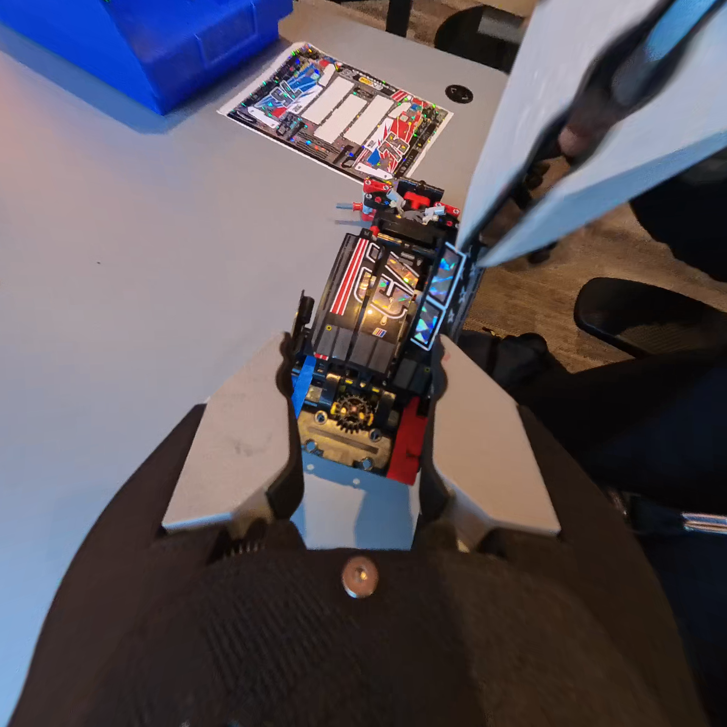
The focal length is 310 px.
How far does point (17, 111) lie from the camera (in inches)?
11.02

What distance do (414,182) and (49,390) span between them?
0.31 metres

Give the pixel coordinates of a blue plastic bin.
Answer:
(149,51)

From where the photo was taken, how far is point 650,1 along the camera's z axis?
7.8cm

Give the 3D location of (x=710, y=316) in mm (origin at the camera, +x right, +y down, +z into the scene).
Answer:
(348, -47, 306)

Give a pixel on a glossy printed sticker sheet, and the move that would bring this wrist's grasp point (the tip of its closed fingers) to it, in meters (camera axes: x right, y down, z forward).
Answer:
(342, 114), offset (-0.023, -0.256, 0.179)

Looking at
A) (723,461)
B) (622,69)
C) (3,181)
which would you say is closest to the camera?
(622,69)

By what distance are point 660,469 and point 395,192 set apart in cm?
26.1

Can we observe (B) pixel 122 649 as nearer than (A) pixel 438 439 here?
Yes

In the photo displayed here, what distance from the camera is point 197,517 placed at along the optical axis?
62 mm

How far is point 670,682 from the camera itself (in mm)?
43

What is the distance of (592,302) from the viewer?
317mm

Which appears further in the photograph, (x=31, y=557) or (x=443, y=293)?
(x=31, y=557)

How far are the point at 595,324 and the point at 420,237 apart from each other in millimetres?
233

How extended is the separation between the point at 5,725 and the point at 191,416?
0.705ft

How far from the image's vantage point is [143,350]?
0.22 metres

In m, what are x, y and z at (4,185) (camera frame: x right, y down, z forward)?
(-0.297, -0.147, 0.252)

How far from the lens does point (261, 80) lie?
33.3 centimetres

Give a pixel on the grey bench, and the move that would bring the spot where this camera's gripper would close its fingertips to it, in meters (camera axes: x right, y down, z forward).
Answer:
[118, 299], offset (-0.185, -0.034, 0.079)

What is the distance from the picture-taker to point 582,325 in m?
0.31
